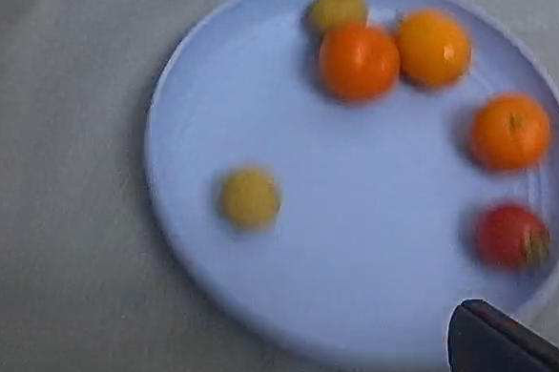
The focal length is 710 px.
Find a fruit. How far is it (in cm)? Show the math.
Pixel: (356, 62)
Edge pixels: (318, 63), (400, 63)
Apparent size = 400 - 318 = 82 px
Actual size ≈ 3.8 cm
Depth = focal length × actual size / apparent size = 710 × 3.8 / 82 = 32.9 cm
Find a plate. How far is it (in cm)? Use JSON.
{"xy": [340, 318], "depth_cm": 27.8}
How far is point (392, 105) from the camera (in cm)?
33.1
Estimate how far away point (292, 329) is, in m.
0.261
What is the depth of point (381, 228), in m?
0.300
